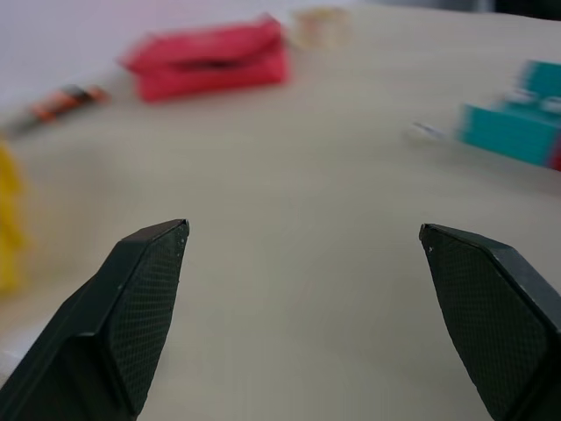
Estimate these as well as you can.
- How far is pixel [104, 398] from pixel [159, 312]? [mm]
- Around 19 mm.
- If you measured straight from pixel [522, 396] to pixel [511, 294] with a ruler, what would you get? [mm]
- Around 18 mm.
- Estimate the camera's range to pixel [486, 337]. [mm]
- Around 70 mm.
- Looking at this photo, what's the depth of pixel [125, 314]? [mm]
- Around 62 mm.
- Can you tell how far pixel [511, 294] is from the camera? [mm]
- Around 64 mm.
